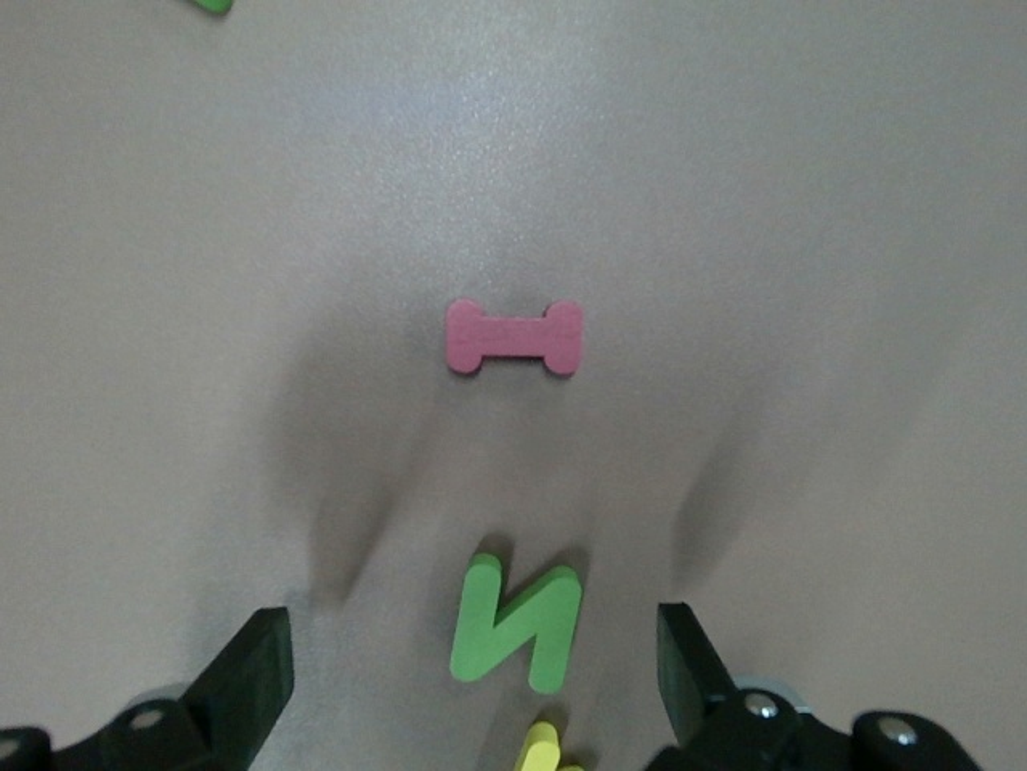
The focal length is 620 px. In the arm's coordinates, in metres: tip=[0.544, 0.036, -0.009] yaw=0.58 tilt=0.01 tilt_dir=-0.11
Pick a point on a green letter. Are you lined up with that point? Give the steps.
Green letter: pixel (514, 624)
Spot straight below the gripper: (475, 614)
Error right in the image: about 0.010 m
Error up in the image: about 0.001 m
Image right, in the arm's axes = (cos(yaw), sin(yaw)) = (cos(0.58), sin(0.58)) = (0.836, 0.548)
Image up, in the arm's axes = (-sin(yaw), cos(yaw)) = (-0.548, 0.836)
Move = error right * image right + error up * image up = 0.010 * (0.836, 0.548) + 0.001 * (-0.548, 0.836) = (0.008, 0.006) m
Goal = tip + move = (0.544, 0.036) + (0.008, 0.006) = (0.552, 0.042) m
Distance to move = sqrt(0.008^2 + 0.006^2) = 0.010 m
Lined up (within 0.02 m)? 0.010 < 0.02, so yes
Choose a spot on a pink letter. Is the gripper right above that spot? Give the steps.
Pink letter: pixel (514, 338)
Spot straight below the gripper: (475, 614)
Error right in the image: about 0.012 m
Error up in the image: about 0.072 m
Image right, in the arm's axes = (cos(yaw), sin(yaw)) = (cos(0.58), sin(0.58)) = (0.836, 0.548)
Image up, in the arm's axes = (-sin(yaw), cos(yaw)) = (-0.548, 0.836)
Move = error right * image right + error up * image up = 0.012 * (0.836, 0.548) + 0.072 * (-0.548, 0.836) = (-0.029, 0.067) m
Goal = tip + move = (0.544, 0.036) + (-0.029, 0.067) = (0.515, 0.103) m
Distance to move = sqrt((-0.029)^2 + 0.067^2) = 0.073 m
Lined up (within 0.02 m)? 0.073 >= 0.02, so no
